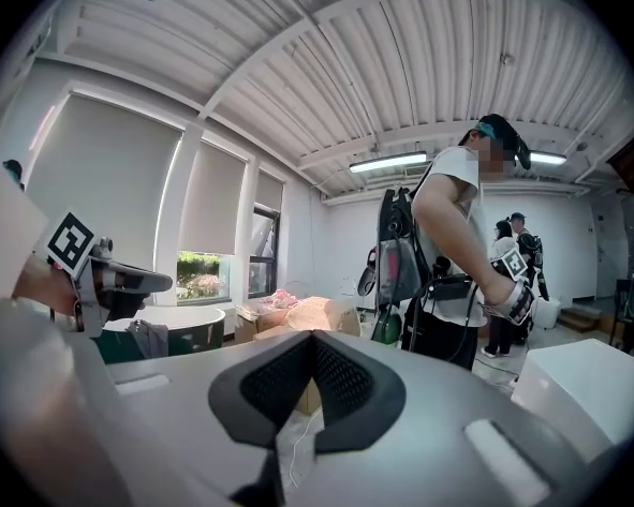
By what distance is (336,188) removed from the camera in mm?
3769

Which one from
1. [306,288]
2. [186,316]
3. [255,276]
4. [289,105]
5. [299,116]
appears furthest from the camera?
[306,288]

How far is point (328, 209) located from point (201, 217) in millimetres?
2982

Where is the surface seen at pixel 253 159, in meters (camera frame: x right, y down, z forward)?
(-0.936, -1.401, 2.110)

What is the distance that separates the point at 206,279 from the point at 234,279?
1.259ft

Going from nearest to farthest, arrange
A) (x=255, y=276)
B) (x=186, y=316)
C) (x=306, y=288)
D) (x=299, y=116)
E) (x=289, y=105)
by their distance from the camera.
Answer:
(x=186, y=316)
(x=289, y=105)
(x=299, y=116)
(x=255, y=276)
(x=306, y=288)

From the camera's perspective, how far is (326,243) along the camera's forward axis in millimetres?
3938

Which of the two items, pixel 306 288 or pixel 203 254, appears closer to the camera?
pixel 203 254

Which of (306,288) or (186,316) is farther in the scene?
(306,288)

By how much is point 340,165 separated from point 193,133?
7.883 ft

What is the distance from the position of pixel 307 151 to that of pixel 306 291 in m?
2.582

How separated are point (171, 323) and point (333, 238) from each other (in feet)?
11.353

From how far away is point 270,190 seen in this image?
266.0 centimetres

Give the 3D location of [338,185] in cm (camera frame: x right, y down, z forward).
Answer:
(50.9, -159.6, 364.3)

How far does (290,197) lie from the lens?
2.818 m

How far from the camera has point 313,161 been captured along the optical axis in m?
2.451

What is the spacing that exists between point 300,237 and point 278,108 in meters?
2.107

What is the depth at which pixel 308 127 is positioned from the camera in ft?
6.263

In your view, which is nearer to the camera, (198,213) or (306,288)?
(198,213)

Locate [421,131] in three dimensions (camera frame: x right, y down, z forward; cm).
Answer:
(135.2, -157.8, 158.6)

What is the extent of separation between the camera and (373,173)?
296.7 centimetres

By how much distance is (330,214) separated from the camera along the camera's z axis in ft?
13.207

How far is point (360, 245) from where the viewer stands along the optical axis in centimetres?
358.3
